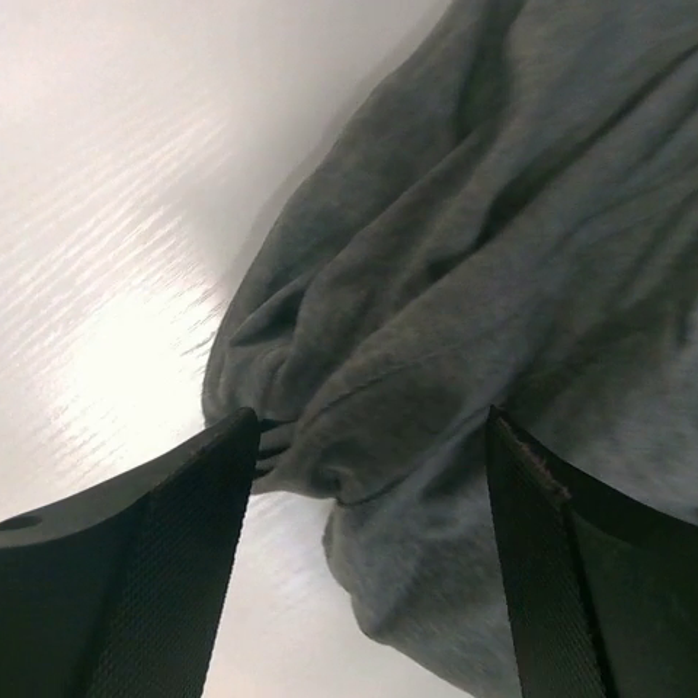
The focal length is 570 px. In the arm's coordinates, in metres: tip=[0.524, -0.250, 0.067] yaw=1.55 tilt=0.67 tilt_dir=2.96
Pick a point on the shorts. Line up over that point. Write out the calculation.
Shorts: at (580, 220)
Spot straight below the gripper: (366, 414)
Offset right in the image ≈ 0.063 m
Offset up in the image ≈ 0.051 m
Image right, in the arm's axes = (cos(yaw), sin(yaw)) = (cos(1.55), sin(1.55)) = (0.021, 1.000)
Image up, in the arm's axes = (-sin(yaw), cos(yaw)) = (-1.000, 0.021)
Move = offset right × image right + offset up × image up = 0.063 × (0.021, 1.000) + 0.051 × (-1.000, 0.021) = (-0.050, 0.064) m
Target = tip + move = (0.524, -0.250) + (-0.050, 0.064) = (0.474, -0.186) m
Distance to move = √((-0.050)² + 0.064²) = 0.081 m
Lined up to begin with (within 0.02 m)? 0.081 ≥ 0.02, so no
